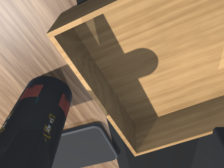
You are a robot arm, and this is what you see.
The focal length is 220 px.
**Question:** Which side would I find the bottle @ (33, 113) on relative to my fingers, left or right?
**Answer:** Left.

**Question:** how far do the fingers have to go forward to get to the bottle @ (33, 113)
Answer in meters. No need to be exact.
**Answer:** 0.08 m.

